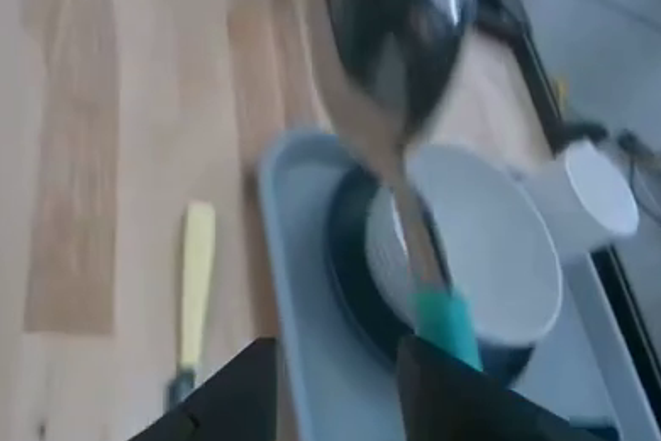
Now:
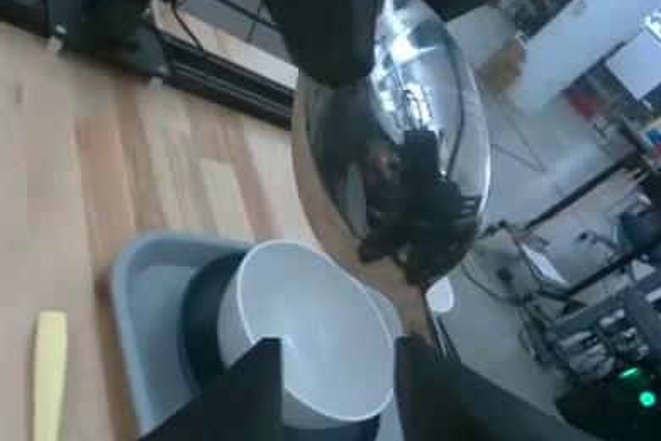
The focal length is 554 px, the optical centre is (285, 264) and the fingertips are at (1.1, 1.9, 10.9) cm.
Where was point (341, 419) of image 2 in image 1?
[499, 339]
